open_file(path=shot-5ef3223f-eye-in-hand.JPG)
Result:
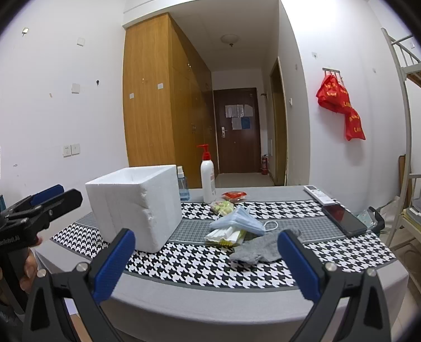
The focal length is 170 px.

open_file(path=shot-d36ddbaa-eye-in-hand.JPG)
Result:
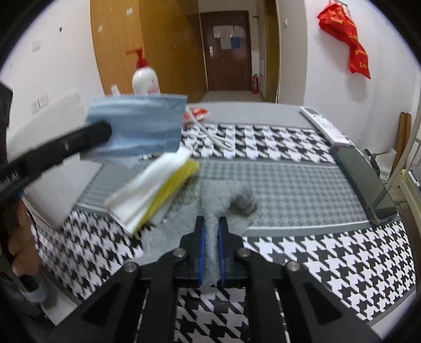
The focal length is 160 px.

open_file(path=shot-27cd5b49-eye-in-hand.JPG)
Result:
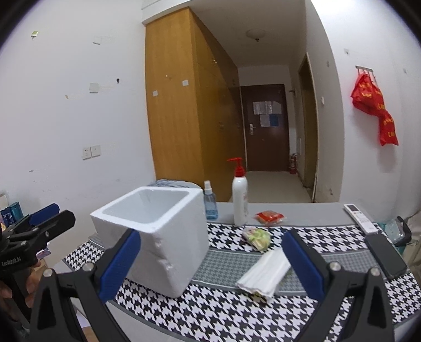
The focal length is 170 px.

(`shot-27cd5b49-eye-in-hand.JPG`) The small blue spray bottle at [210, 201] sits 53.8 cm from the camera.
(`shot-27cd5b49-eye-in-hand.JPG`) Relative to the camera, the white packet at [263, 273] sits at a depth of 25.9 cm.
